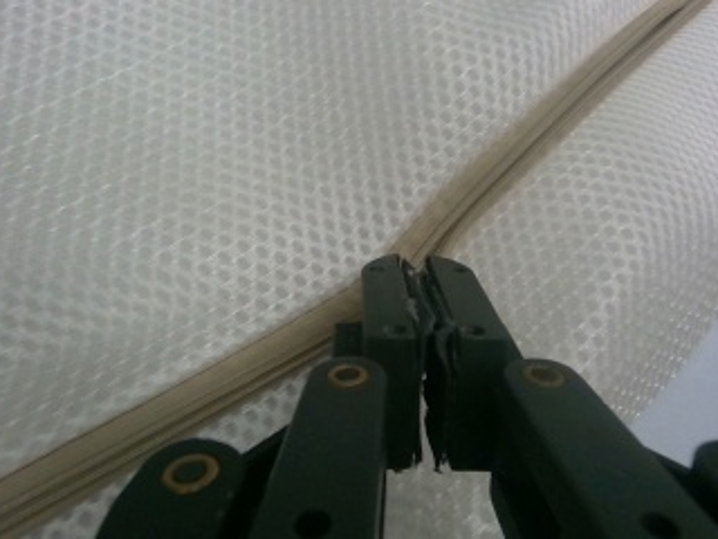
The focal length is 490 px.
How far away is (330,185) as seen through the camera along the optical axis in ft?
0.361

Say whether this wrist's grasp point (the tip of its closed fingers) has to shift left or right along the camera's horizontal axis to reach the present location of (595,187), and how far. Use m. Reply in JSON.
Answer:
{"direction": "right", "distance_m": 0.049}

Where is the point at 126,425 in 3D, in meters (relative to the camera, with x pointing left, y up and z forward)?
(0.039, -0.026, 0.083)

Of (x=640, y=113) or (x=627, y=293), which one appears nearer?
(x=627, y=293)

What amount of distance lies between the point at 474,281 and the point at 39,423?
7.8 centimetres

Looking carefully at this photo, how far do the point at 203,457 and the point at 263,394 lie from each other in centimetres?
3.2

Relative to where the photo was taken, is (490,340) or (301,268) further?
(301,268)

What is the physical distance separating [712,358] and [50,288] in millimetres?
169

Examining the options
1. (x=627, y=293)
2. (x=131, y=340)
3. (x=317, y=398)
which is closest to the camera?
(x=317, y=398)

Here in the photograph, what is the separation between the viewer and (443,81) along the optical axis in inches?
5.10

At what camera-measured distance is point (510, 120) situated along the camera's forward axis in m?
0.129

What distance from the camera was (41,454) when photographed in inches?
3.13

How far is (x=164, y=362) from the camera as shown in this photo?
0.288ft

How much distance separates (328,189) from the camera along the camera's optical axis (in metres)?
0.109

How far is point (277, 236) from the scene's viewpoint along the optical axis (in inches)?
3.94

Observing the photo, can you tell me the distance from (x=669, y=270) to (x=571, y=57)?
0.071 m

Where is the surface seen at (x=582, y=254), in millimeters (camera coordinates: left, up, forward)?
(-52, 3, 112)

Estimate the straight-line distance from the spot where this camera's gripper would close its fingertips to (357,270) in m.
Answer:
0.018

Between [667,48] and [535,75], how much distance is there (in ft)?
0.200

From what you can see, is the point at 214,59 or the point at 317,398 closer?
the point at 317,398

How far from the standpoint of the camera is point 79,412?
0.083 m

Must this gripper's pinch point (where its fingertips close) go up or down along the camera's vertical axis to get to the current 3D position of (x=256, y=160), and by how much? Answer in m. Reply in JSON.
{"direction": "up", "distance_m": 0.031}

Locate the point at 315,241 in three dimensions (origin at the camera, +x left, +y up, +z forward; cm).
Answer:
(0.9, 0.6, 10.2)

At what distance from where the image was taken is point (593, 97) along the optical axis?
14.1 cm

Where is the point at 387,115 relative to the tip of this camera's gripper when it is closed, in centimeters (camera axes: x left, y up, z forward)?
(0.5, 4.5, 1.1)

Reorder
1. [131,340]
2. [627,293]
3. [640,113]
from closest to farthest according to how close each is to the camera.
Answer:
1. [131,340]
2. [627,293]
3. [640,113]

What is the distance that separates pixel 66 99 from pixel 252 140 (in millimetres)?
38
